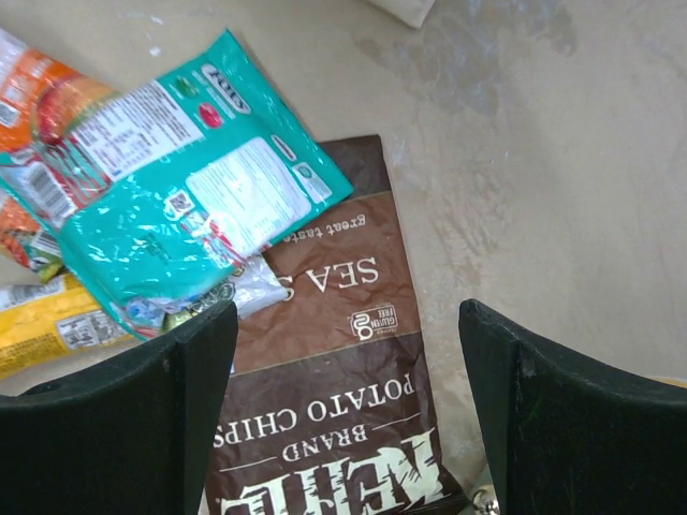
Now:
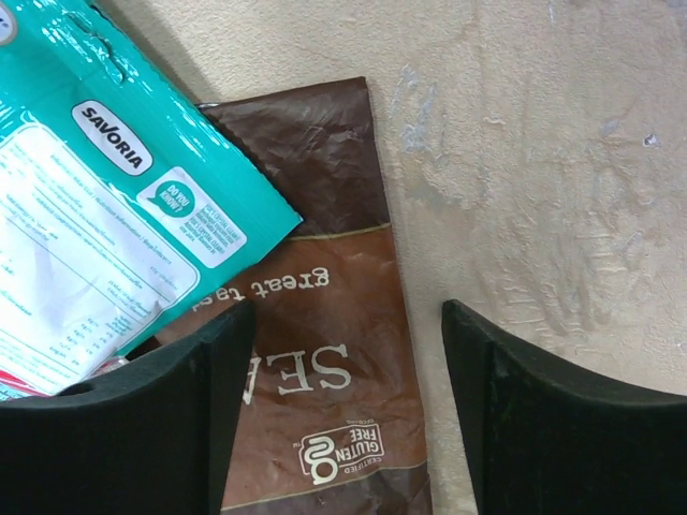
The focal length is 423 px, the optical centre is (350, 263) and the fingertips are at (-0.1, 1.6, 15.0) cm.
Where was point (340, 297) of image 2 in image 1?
[370, 229]
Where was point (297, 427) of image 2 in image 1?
[349, 307]
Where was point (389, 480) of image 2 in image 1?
[401, 342]
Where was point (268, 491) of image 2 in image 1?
[333, 345]
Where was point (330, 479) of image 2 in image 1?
[368, 337]
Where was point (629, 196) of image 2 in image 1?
[489, 184]
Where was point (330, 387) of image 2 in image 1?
[367, 282]
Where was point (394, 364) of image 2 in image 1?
[400, 266]
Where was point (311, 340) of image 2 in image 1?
[356, 255]
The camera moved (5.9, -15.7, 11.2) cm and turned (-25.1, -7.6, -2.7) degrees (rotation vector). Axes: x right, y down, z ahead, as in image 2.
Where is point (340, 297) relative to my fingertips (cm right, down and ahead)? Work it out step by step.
In image 1: (370, 229)
Lens distortion: small
Corrected for the turn = (370, 229) rotated by (25.1, 7.6, 2.7) degrees = (442, 22)
Parallax in y = 22 - 297 = -275 px
Pixels from centre = 22 - 263 = -241 px
Depth = (focal length · move down - pixels from centre · move ahead) / parallax = (423 · (-15.7) - (-241) · 11.2) / (-275) = (-6641.1 - (-2699.2)) / (-275) = -3941.9 / (-275) = 14.3 cm
Right of the camera = (x - centre x) · depth / focal length = (340 - 350) · 14.3 / 423 = -0.3 cm
Down from the camera = (y - centre y) · depth / focal length = (297 - 263) · 14.3 / 423 = 1.1 cm
From the fingertips = (right, down, depth) - fingertips = (-0.3, 1.1, 14.3) - (-0.1, 1.6, 15.0) = (-0.2, -0.5, -0.7) cm
Between the fingers? yes
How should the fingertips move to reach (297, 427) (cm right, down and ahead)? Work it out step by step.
In image 1: (349, 307)
Lens distortion: small
Corrected for the turn = (349, 307) rotated by (25.1, 7.6, 2.7) degrees = (410, 117)
Parallax in y = 117 - 427 = -310 px
Pixels from centre = 117 - 263 = -146 px
Depth = (focal length · move down - pixels from centre · move ahead) / parallax = (423 · (-15.7) - (-146) · 11.2) / (-310) = (-6641.1 - (-1635.2)) / (-310) = -5005.9 / (-310) = 16.1 cm
Right of the camera = (x - centre x) · depth / focal length = (297 - 350) · 16.1 / 423 = -2.0 cm
Down from the camera = (y - centre y) · depth / focal length = (427 - 263) · 16.1 / 423 = 6.2 cm
From the fingertips = (right, down, depth) - fingertips = (-2.0, 6.2, 16.1) - (-0.1, 1.6, 15.0) = (-1.9, 4.6, 1.1) cm
Between the fingers? no
